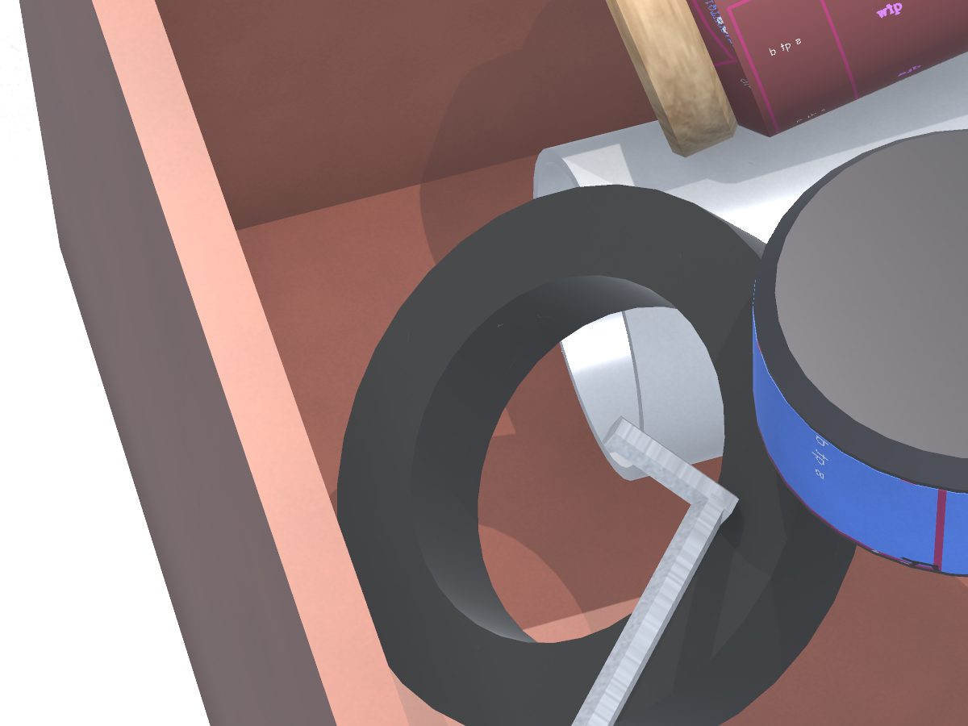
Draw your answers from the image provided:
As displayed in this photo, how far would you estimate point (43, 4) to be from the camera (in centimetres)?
72.8

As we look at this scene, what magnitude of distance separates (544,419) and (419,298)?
108mm

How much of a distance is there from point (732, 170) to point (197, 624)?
15.1cm

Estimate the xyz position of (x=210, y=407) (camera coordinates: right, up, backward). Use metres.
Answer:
(-0.047, -0.008, -0.603)

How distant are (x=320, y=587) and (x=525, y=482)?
272mm

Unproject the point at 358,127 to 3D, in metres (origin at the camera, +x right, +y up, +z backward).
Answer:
(-0.030, 0.057, -0.848)

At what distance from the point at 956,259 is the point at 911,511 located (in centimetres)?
5.0

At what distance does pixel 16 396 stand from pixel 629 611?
0.159m

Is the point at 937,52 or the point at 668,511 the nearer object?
the point at 937,52

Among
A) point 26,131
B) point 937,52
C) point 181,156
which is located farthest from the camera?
point 26,131

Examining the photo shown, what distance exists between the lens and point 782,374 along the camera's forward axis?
0.629 metres

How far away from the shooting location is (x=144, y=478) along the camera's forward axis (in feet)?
2.593

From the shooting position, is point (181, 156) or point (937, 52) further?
point (937, 52)

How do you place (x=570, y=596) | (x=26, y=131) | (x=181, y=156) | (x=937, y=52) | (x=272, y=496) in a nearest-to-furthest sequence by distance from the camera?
(x=272, y=496)
(x=181, y=156)
(x=937, y=52)
(x=570, y=596)
(x=26, y=131)

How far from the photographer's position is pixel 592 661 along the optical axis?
684 mm

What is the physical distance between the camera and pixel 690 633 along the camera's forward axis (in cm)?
67.2

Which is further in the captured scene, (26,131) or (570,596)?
(26,131)

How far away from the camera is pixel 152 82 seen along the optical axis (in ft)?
2.011

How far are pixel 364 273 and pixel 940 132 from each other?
0.231 metres

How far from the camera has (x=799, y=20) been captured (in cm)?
70.4

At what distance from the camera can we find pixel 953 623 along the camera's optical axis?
2.630 ft

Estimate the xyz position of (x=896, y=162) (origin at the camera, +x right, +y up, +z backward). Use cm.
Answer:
(7.7, 3.8, -65.4)

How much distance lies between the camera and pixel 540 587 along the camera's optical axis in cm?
80.7
